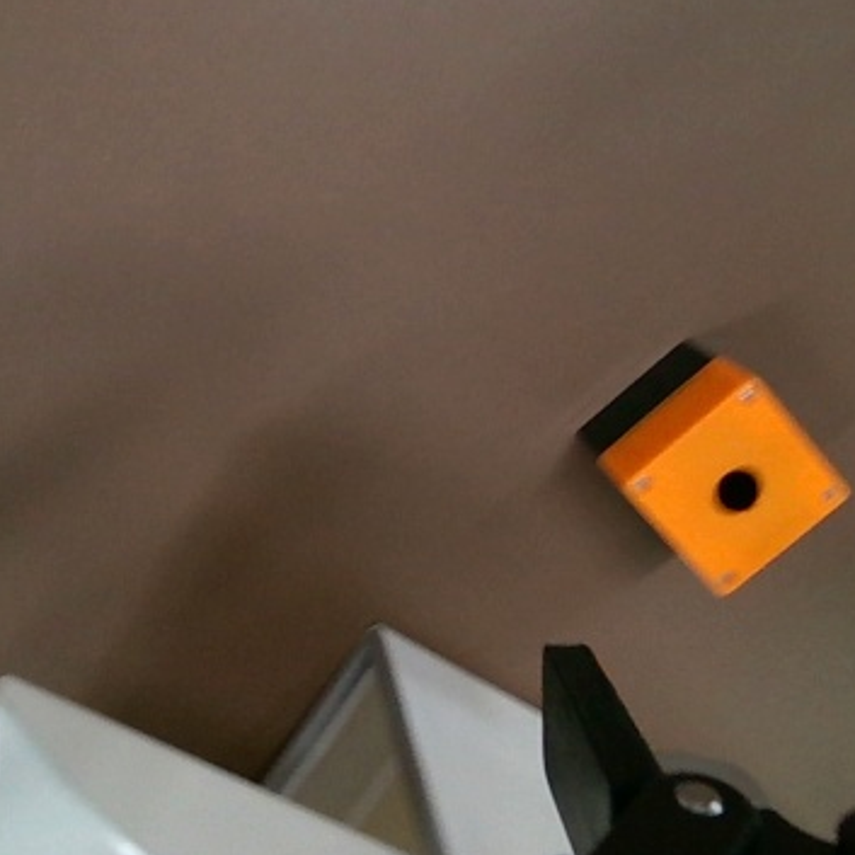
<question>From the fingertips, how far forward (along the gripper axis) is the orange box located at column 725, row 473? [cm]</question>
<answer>23.9 cm</answer>
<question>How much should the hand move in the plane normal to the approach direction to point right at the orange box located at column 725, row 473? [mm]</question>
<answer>right by 185 mm, then down by 34 mm</answer>
